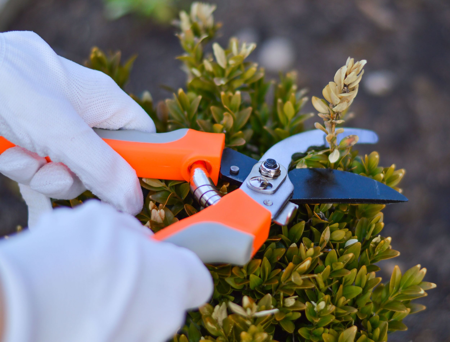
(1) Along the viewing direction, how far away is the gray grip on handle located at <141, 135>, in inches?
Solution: 9.1 in
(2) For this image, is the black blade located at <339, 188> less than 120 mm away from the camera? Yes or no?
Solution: No
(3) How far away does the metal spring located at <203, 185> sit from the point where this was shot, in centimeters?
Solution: 21.6 cm
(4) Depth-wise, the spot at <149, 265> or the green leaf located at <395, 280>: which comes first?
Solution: The spot at <149, 265>
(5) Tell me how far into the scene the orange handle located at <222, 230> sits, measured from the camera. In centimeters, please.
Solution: 19.6 cm
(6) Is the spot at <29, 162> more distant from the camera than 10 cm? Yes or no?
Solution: Yes
